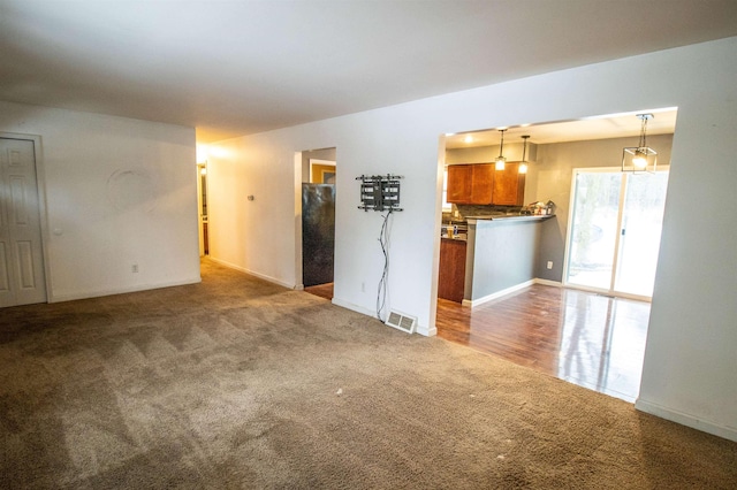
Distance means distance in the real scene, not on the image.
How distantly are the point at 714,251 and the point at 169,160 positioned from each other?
6427 millimetres

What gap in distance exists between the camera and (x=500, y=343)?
12.6 ft

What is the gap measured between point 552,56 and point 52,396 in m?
4.32

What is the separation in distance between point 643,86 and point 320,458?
126 inches

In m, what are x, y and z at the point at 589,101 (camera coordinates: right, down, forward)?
(1.67, -1.08, 2.76)

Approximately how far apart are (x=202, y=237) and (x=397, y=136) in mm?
5935

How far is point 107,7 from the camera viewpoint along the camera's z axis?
2.02 meters

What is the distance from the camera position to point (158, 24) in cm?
222

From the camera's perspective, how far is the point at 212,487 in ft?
6.06

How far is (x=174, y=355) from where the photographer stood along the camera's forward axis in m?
3.32

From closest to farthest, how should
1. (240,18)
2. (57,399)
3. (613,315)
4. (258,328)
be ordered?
(240,18)
(57,399)
(258,328)
(613,315)

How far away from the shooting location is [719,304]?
7.68 feet

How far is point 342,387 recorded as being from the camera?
2.86 meters

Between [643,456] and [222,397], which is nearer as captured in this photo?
[643,456]

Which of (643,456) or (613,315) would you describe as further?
(613,315)

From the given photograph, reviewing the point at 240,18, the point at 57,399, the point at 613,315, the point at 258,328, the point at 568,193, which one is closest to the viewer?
the point at 240,18

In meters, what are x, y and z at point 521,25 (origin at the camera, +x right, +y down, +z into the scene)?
(0.89, -1.28, 2.13)

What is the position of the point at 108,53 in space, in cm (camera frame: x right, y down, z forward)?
(-193, -143, 271)

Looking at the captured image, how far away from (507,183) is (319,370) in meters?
5.09

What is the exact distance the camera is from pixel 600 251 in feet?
20.3

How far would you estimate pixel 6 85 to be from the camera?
3.67 meters

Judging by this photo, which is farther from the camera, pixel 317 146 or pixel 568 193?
pixel 568 193

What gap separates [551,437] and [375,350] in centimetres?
167
